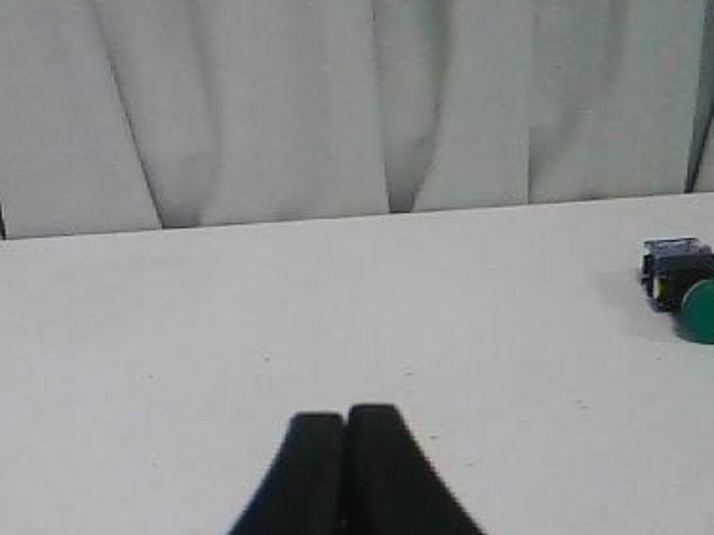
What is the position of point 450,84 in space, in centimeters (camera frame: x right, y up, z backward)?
(6.4, 12.5, -63.7)

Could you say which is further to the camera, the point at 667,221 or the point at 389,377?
the point at 667,221

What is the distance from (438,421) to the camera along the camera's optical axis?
469mm

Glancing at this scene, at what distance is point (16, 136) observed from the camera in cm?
63.6

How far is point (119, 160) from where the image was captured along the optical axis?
65.3cm

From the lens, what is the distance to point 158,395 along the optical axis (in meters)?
0.503

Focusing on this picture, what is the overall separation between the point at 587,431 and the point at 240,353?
0.197 metres

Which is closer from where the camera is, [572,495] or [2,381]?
[572,495]

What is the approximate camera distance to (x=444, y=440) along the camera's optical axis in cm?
45.6

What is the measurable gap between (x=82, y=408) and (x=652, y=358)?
1.003ft

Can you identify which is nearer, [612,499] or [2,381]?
[612,499]

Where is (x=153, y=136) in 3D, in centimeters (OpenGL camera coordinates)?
(-14.2, 9.2, -65.2)

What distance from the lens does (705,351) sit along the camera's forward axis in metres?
0.513

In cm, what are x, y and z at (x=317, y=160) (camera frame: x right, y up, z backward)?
(-2.9, 7.6, -66.5)

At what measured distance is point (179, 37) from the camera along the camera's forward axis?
612mm

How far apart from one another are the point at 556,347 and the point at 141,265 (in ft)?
0.937

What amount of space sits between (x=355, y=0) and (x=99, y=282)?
250 millimetres

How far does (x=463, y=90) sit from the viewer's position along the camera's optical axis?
2.104 ft

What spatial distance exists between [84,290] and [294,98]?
7.45 inches

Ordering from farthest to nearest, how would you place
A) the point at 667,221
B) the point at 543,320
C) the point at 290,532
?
1. the point at 667,221
2. the point at 543,320
3. the point at 290,532

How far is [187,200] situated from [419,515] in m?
0.611

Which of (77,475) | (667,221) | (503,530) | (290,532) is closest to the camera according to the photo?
(290,532)

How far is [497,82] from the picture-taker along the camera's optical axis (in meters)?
0.642
